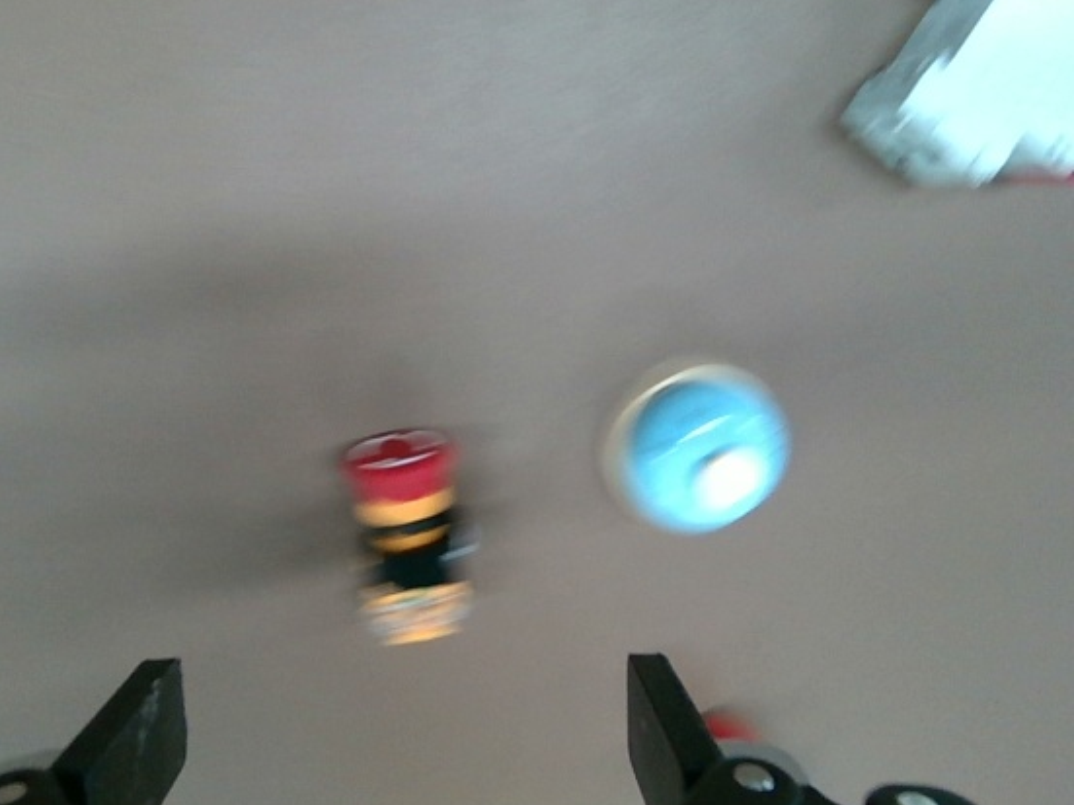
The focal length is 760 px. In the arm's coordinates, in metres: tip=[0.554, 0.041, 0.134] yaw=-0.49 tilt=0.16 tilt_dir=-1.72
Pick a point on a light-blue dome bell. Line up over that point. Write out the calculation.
Light-blue dome bell: pixel (694, 455)
Going straight down, the gripper lands at: (404, 484)
Gap right in the picture ~ 0.104 m
Gap up in the picture ~ 0.008 m
Picture right, in the arm's axes = (cos(yaw), sin(yaw)) = (cos(-0.49), sin(-0.49)) = (0.882, -0.471)
Picture up, in the arm's axes = (-sin(yaw), cos(yaw)) = (0.471, 0.882)
Move = gap right * picture right + gap up * picture up = 0.104 * (0.882, -0.471) + 0.008 * (0.471, 0.882) = (0.095, -0.042) m
Target = tip + move = (0.554, 0.041) + (0.095, -0.042) = (0.649, -0.001) m
Length of the move = sqrt(0.095**2 + (-0.042)**2) = 0.104 m
Already lined up (within 0.02 m)? 0.104 >= 0.02, so no
